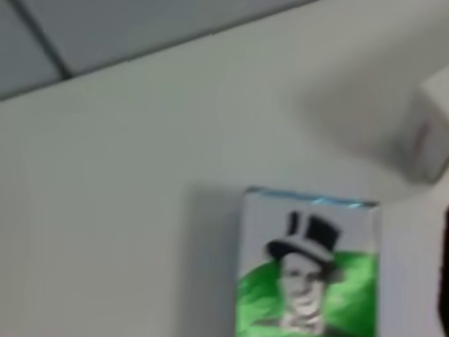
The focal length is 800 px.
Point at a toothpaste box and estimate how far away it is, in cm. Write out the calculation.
Location: (307, 246)
Endpoints: (238, 278), (376, 281)
Span in the image = sqrt((376 - 238)^2 + (281 - 278)^2) = 138 px
True span: about 4.8 cm
Depth = focal length * true span / span in the image = 800 * 4.8 / 138 = 27.8 cm
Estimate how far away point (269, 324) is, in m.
0.277
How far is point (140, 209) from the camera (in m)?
0.343
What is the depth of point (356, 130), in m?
0.356
